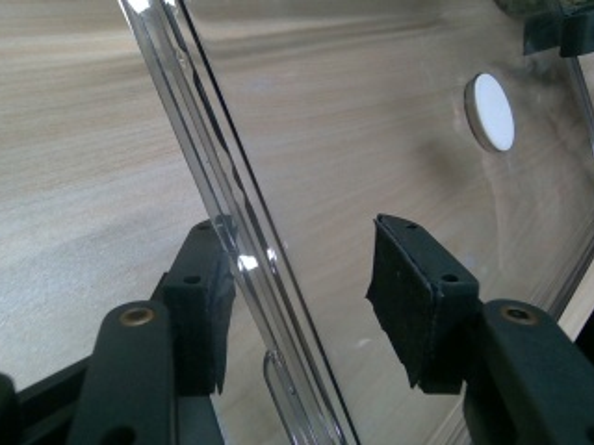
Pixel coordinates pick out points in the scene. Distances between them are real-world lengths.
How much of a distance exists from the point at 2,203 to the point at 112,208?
26 mm

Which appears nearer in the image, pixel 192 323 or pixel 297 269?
pixel 192 323

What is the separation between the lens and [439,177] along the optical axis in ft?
0.658

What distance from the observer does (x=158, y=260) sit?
11.1cm

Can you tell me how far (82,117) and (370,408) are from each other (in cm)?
11.7

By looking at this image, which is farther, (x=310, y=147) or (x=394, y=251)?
(x=310, y=147)

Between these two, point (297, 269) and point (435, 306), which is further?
point (297, 269)

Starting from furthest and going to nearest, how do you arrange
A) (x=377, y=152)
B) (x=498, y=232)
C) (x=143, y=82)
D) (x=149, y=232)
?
(x=498, y=232) > (x=377, y=152) > (x=143, y=82) > (x=149, y=232)

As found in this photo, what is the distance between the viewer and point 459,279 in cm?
7.2

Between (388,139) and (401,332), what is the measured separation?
127 millimetres

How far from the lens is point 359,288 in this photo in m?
0.133

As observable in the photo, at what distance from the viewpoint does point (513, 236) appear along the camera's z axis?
21.1 cm

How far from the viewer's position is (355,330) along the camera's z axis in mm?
121

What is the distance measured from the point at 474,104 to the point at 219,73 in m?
0.164

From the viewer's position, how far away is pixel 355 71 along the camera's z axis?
0.663 feet

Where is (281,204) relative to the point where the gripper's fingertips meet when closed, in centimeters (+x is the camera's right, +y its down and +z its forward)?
(-0.6, -1.3, 1.7)

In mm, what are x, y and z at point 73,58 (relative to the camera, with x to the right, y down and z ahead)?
(-71, -52, 122)

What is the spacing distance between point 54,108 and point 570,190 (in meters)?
0.295

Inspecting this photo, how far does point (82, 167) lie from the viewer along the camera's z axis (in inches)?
4.33

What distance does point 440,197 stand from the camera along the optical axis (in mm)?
194

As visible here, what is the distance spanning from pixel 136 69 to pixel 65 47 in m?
0.022

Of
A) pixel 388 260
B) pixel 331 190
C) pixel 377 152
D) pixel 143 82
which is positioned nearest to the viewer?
pixel 388 260

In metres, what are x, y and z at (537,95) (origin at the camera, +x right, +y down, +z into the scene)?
(0.178, -0.094, 0.311)

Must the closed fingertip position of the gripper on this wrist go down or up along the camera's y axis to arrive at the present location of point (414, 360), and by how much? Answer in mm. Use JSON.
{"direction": "down", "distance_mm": 19}

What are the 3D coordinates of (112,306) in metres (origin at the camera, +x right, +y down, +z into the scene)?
(-0.047, 0.022, 0.099)

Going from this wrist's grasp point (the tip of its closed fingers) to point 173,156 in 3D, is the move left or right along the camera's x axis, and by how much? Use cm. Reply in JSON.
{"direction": "left", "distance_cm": 4.1}

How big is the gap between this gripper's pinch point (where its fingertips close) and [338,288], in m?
0.022
